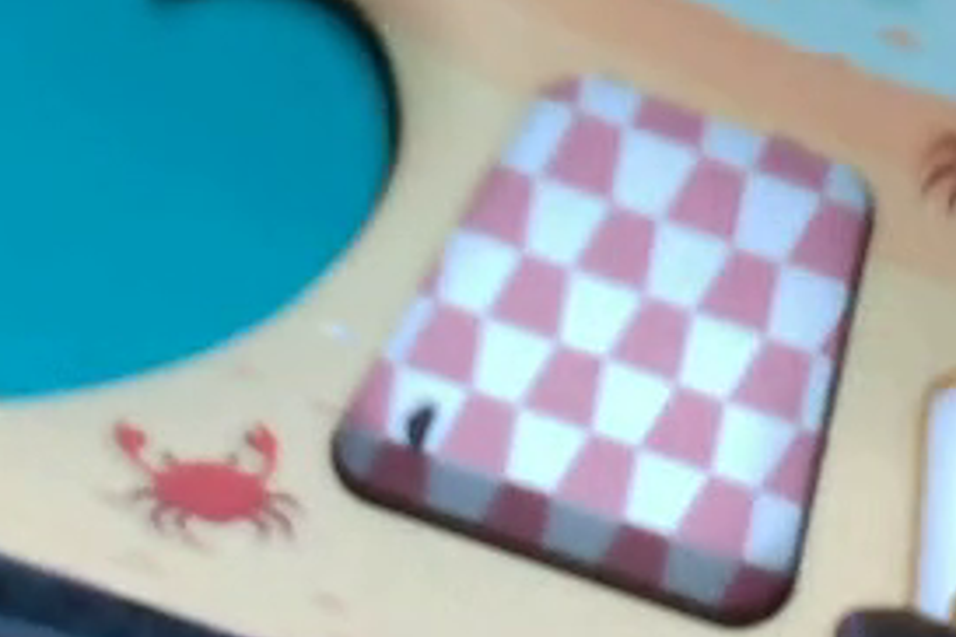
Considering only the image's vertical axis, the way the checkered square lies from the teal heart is down.
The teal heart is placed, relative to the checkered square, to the left in this shot.
